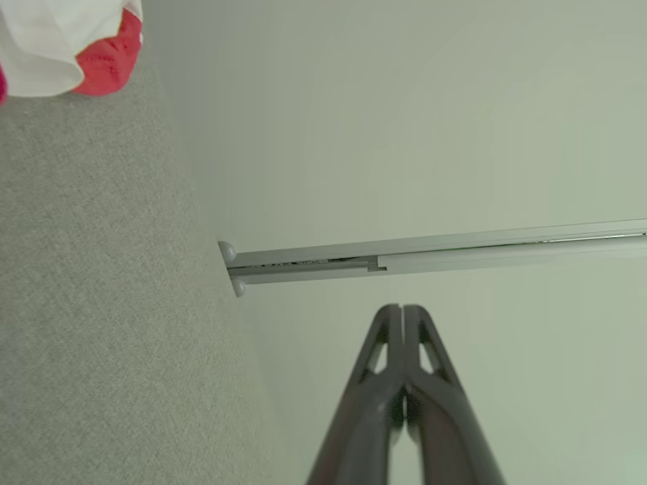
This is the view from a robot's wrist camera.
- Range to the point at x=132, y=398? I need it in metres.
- approx. 0.245 m
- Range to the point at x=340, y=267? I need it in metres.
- approx. 0.772 m
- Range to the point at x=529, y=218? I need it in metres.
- approx. 0.689 m
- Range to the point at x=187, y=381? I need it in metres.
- approx. 0.304 m
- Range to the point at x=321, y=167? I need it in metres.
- approx. 0.698 m
